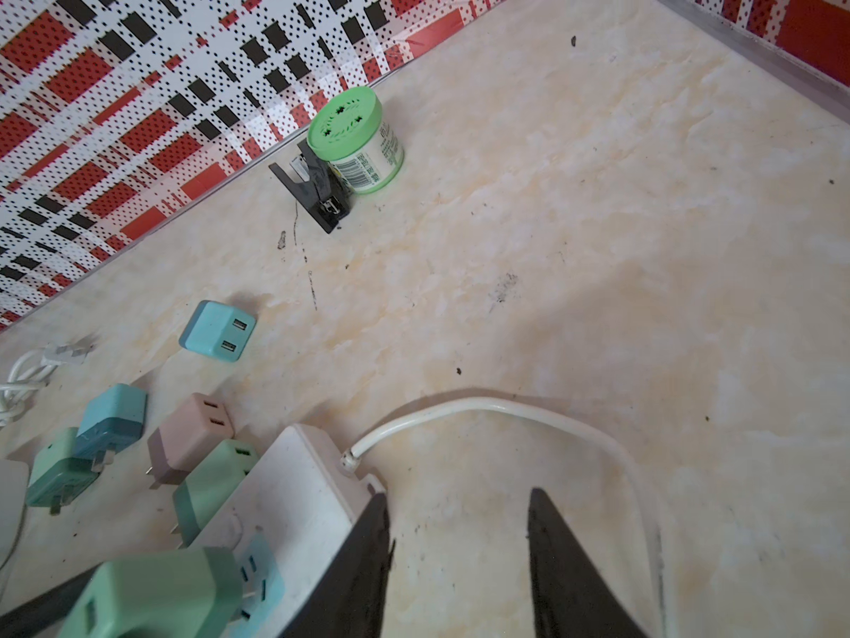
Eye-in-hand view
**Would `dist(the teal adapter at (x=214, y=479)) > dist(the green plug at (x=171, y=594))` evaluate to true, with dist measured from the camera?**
Yes.

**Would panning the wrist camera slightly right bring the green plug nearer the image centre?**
No.

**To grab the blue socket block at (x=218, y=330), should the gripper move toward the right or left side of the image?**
Left.

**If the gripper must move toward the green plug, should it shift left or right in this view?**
Left.

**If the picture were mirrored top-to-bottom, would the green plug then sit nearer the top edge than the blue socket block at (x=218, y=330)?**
Yes.

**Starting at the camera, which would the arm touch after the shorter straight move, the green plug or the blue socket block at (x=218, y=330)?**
The green plug.

